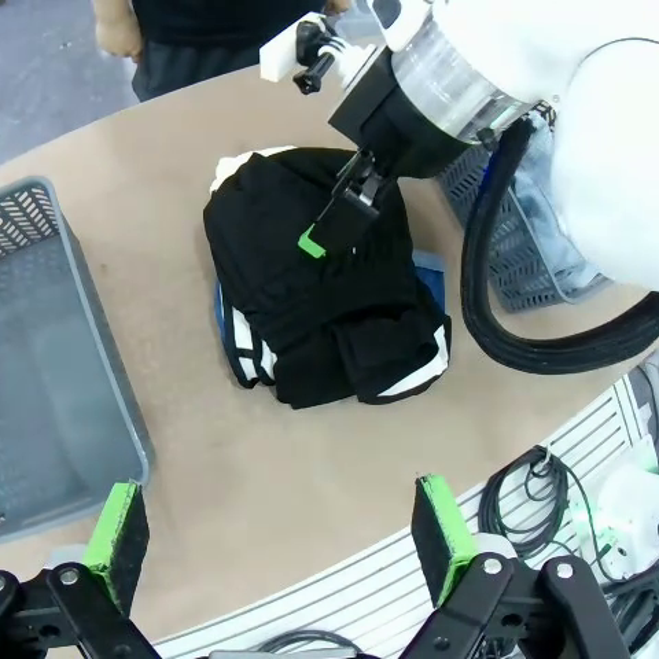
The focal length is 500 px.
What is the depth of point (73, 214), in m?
0.54
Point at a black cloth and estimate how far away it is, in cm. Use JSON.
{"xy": [349, 321], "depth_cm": 47.0}
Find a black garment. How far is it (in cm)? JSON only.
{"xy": [231, 24], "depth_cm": 66.9}
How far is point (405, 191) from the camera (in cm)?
58.1
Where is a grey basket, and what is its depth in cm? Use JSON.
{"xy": [24, 424], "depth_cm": 49.6}
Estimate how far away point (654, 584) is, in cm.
65.1
